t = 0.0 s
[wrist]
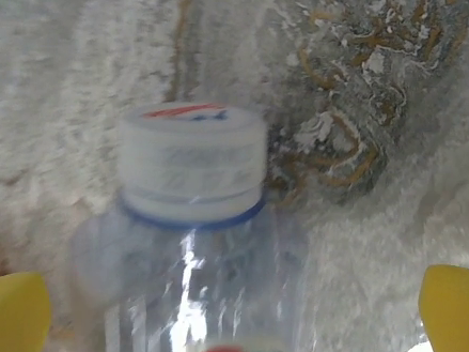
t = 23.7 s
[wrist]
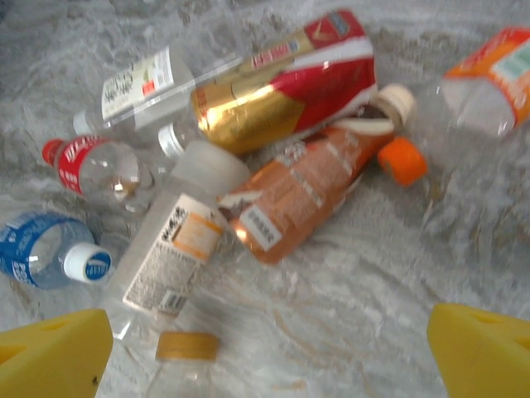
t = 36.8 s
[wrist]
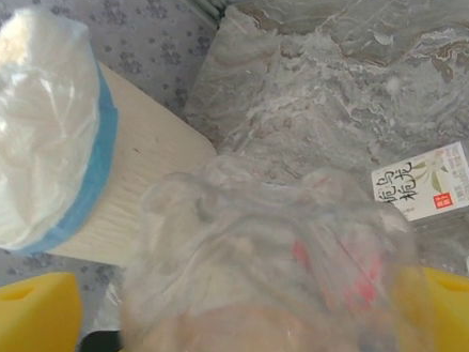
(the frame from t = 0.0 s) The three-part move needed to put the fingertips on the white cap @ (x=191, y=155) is 10 millimetres to the left, 26 millimetres up and 15 millimetres forward.
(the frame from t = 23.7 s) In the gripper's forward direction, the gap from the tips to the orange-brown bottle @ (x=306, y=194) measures 117 millimetres.
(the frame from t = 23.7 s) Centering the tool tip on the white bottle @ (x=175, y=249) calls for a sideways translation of 65 millimetres to the left.
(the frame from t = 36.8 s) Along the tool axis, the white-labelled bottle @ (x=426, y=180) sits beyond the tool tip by 224 millimetres.
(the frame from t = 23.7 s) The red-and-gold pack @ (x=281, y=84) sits 183 millimetres from the gripper's fingertips.
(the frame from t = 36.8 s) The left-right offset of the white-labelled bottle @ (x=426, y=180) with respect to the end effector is 163 millimetres to the right.
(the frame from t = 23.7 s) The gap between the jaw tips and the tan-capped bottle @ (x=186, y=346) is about 144 millimetres.
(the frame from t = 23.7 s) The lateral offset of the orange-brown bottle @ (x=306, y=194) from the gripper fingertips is 25 millimetres to the right.
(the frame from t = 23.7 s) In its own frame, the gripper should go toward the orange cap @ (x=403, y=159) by 89 millimetres to the right and 6 millimetres up.
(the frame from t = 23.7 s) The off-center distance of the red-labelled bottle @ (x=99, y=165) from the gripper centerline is 142 millimetres to the left.
